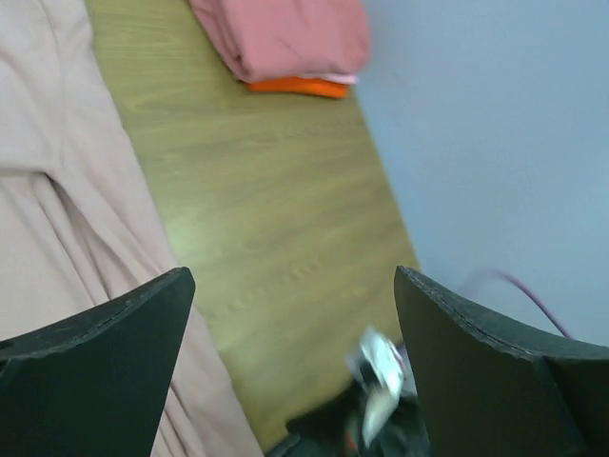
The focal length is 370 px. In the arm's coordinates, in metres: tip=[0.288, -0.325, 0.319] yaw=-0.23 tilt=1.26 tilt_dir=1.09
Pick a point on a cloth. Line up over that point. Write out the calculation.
Cloth: at (265, 38)
Where the gripper would land: (119, 315)
Offset right in the image ≈ 0.118 m
Offset up in the image ≈ 0.365 m
Image right, in the arm's axes = (cos(yaw), sin(yaw)) = (cos(-0.23), sin(-0.23)) = (0.974, -0.228)
Image up, in the arm's axes = (-sin(yaw), cos(yaw)) = (0.228, 0.974)
Move = offset right * image right + offset up * image up = 0.118 * (0.974, -0.228) + 0.365 * (0.228, 0.974) = (0.198, 0.329) m
Target = tip + move = (0.288, -0.325) + (0.198, 0.329) = (0.486, 0.004) m
Distance to move = sqrt(0.198^2 + 0.329^2) = 0.384 m
Lined up before the move (within 0.02 m)? 0.384 >= 0.02, so no
